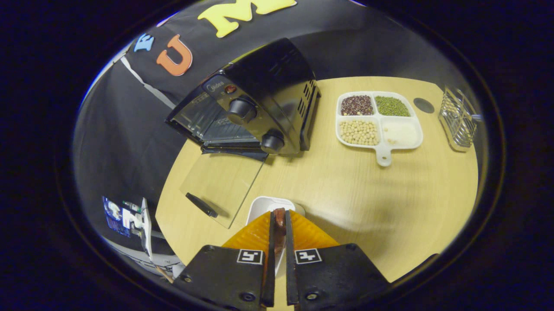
From the camera, how far is the white divided tray near <379, 145>? Answer in a sentence. Answer: In camera coordinates, the white divided tray near <379, 145> has a depth of 0.166 metres.
Work out how far the white dish near <264, 206> is from the camera's viewpoint. Answer in a sentence. Answer: The range from the camera to the white dish near <264, 206> is 0.200 metres.
As seen in the photo, which lies farther from the camera: the black toaster oven near <260, 95> or the black handle near <201, 204>? Answer in a sentence. Answer: Out of the black toaster oven near <260, 95> and the black handle near <201, 204>, the one further from the camera is the black handle.
Now determine: the spot at <213, 223> or the spot at <268, 240>, which is farther from the camera? Answer in a sentence. Answer: Of the spot at <213, 223> and the spot at <268, 240>, the more distant from the viewpoint is the spot at <213, 223>.
Am I right that the spot at <321, 160> is closer to the camera than the spot at <226, 180>, or not? Answer: Yes.
How far would I have to move to get from the black toaster oven near <260, 95> to the white divided tray near <379, 145> in a straight line? Answer in a sentence. Answer: A straight line from the black toaster oven near <260, 95> to the white divided tray near <379, 145> would be 0.179 metres long.
The spot at <378, 236> vs the spot at <197, 200>, which is nearer the lens? Answer in a sentence. Answer: From the camera's viewpoint, the closer of the spot at <378, 236> and the spot at <197, 200> is the spot at <378, 236>.
For this image, determine the depth of the spot at <378, 201>. Answer in a sentence. Answer: The spot at <378, 201> appears at a camera distance of 0.137 metres.
